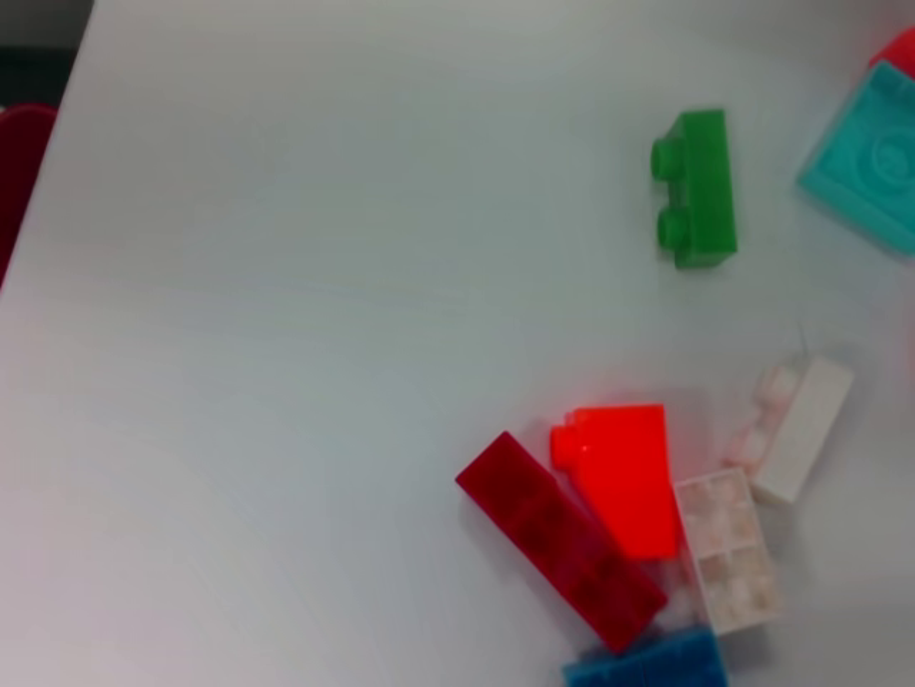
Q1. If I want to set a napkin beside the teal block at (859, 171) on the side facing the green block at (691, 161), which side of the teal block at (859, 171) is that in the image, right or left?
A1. left

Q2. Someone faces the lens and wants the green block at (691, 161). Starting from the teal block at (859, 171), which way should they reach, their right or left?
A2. right

